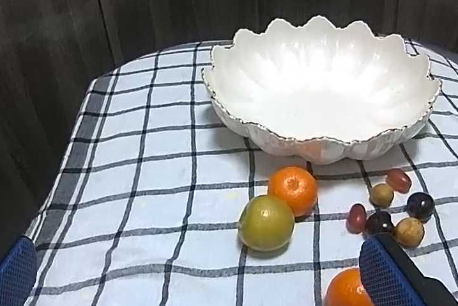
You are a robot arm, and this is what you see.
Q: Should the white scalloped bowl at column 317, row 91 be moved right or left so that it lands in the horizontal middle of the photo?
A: left
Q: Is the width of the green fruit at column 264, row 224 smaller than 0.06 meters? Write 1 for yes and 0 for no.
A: 1
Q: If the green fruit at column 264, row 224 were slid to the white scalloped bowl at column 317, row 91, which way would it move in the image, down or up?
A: up
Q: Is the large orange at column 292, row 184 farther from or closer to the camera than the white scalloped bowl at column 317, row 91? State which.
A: closer
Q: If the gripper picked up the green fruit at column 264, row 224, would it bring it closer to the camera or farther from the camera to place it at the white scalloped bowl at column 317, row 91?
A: farther
